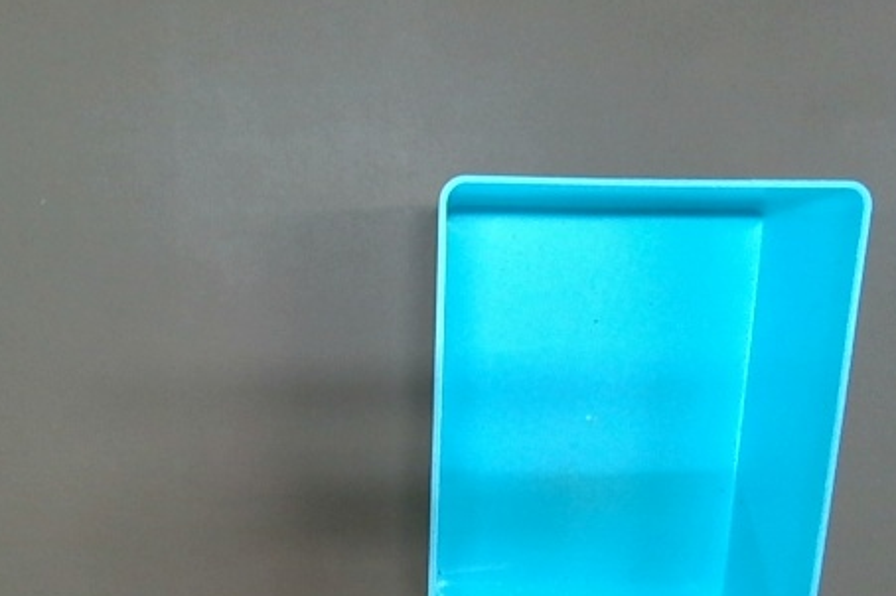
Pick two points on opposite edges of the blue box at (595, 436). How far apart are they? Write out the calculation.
True span ~ 25.2 cm
Endpoints: (435, 432), (837, 443)
Span in the image = sqrt((837 - 435)**2 + (443 - 432)**2) = 402 px
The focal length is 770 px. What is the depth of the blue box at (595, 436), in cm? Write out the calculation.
Depth = focal length * true span / span in the image = 770 * 25.2 / 402 = 48.3 cm
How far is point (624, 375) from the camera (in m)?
0.541
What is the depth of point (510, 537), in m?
0.566
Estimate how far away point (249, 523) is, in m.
0.568
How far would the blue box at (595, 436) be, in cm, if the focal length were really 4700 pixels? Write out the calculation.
Depth = focal length * true span / span in the image = 4700 * 25.2 / 402 = 294.6 cm
